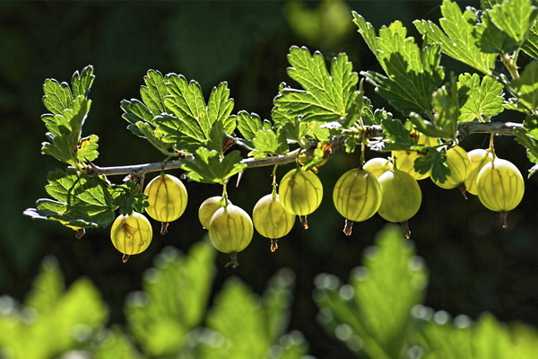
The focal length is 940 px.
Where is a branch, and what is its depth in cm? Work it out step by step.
Pixel: (338, 140)
Edges: (98, 172), (521, 126)
Span in the image = sqrt((521 - 98)**2 + (172 - 126)**2) = 425 px
True span ~ 15.4 cm
Distance from the camera = focal length * true span / span in the image = 940 * 15.4 / 425 = 34.1 cm
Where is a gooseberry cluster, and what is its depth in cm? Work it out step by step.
Pixel: (348, 197)
Edges: (111, 230), (520, 172)
Span in the image = sqrt((520 - 111)**2 + (230 - 172)**2) = 413 px
True span ~ 15.8 cm
Distance from the camera = focal length * true span / span in the image = 940 * 15.8 / 413 = 36.0 cm
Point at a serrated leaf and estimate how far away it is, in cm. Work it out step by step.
Pixel: (402, 66)
Edges: (356, 13), (429, 109)
Span in the image = sqrt((429 - 356)**2 + (109 - 13)**2) = 121 px
True span ~ 4.3 cm
Distance from the camera = focal length * true span / span in the image = 940 * 4.3 / 121 = 33.4 cm
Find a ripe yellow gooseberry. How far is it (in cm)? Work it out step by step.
Pixel: (500, 187)
Edges: (496, 158), (506, 226)
Span in the image = sqrt((506 - 496)**2 + (226 - 158)**2) = 69 px
True span ~ 2.6 cm
Distance from the camera = focal length * true span / span in the image = 940 * 2.6 / 69 = 35.4 cm
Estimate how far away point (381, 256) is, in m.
0.227
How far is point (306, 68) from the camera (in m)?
0.340
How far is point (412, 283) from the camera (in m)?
0.227
